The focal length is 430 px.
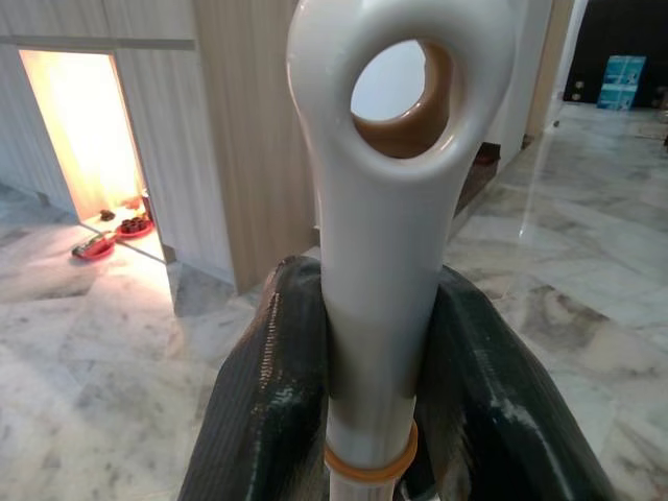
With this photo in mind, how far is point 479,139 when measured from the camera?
0.207ft

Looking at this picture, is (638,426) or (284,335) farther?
(638,426)

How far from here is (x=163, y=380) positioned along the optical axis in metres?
1.046

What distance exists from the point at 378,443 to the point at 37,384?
1.239 metres

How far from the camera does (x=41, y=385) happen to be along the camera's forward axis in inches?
40.64

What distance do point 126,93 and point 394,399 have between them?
4.576 feet

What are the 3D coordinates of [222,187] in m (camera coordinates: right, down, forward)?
(-0.319, -0.168, 1.181)

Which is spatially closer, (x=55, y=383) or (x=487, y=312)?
(x=487, y=312)

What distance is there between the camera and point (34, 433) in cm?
92.5

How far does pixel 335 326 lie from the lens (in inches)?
2.91

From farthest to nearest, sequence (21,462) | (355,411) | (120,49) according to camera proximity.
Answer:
(120,49) > (21,462) > (355,411)

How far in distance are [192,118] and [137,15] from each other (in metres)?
0.289

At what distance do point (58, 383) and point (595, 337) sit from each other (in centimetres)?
142.7

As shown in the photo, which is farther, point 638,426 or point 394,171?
point 638,426

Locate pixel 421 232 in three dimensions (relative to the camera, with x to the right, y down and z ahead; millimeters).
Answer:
(12, -2, 63)

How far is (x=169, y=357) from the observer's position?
1.114 m

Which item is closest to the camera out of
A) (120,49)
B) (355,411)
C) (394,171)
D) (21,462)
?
(394,171)

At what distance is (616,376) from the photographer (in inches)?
41.97

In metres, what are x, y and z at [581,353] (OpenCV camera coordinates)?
(0.660, 0.286, 1.143)

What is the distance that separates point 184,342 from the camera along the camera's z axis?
1.166 meters

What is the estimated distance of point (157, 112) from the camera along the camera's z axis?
1186mm

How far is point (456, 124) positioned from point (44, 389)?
125.9cm

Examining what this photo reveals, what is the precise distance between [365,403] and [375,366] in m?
0.011
